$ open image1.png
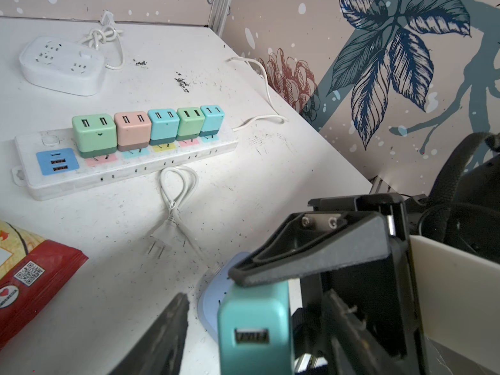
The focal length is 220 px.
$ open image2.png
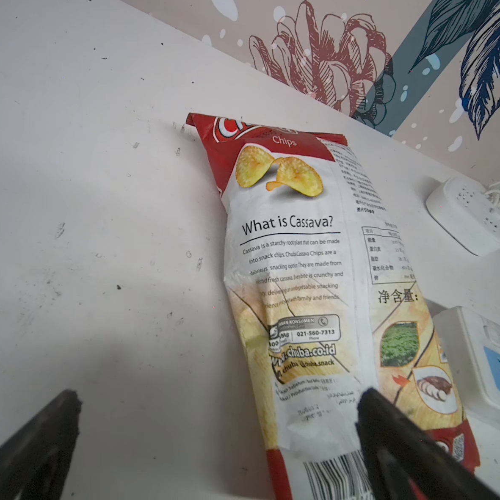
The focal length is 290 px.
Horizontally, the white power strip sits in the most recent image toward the right.
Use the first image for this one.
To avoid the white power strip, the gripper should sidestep right.
